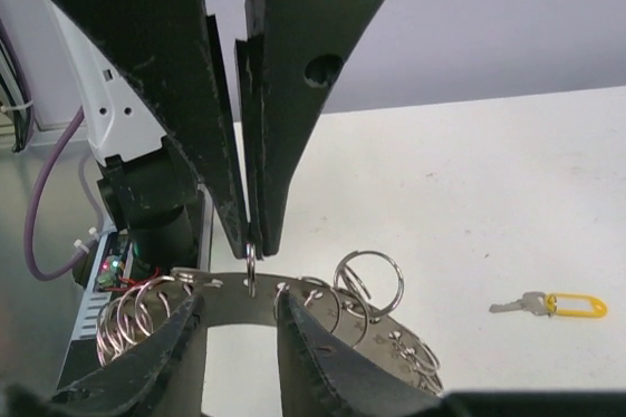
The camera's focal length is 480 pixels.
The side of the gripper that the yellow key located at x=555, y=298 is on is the right.
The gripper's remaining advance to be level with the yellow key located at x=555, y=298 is 15 cm.
